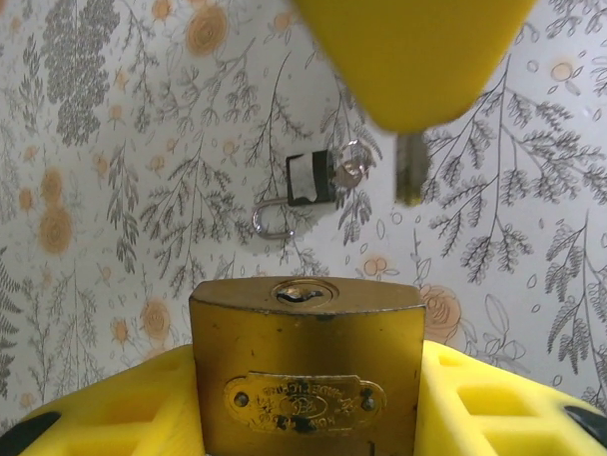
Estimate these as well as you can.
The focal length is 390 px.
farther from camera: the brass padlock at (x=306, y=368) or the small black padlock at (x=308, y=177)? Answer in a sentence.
The small black padlock is further away.
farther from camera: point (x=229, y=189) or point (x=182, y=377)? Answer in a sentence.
Point (x=229, y=189) is further away.
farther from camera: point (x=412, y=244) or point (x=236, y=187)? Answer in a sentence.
Point (x=236, y=187) is further away.
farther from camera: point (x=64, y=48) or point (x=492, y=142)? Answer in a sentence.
Point (x=64, y=48) is further away.
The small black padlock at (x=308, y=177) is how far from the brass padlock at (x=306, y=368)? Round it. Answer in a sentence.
I'd say 7in.
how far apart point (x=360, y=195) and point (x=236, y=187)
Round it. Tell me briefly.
approx 4in
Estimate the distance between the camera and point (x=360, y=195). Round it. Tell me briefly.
9in, roughly.
